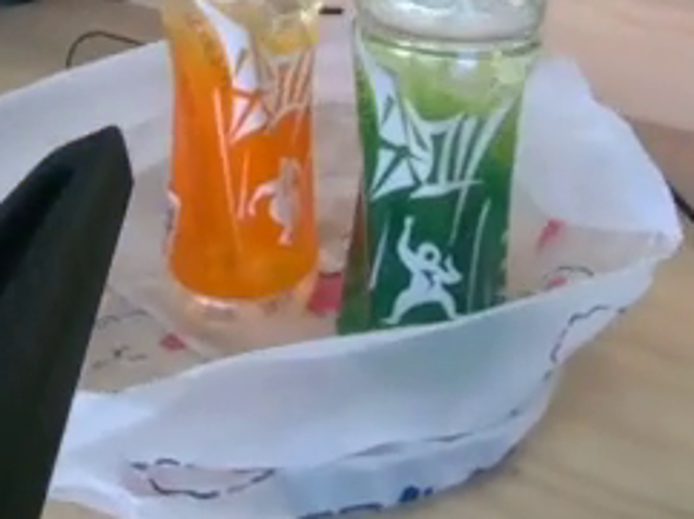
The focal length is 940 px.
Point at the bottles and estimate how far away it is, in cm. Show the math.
Pixel: (230, 53)
Edge pixels: (167, 34), (316, 34)
Size in pixels = 316 − 167 = 149 px
Physical size ≈ 5.7 cm
Distance = focal length × physical size / size in pixels = 940 × 5.7 / 149 = 36.0 cm
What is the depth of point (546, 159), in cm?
40.2
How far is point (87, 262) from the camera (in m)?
0.104
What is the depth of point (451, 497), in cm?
33.9
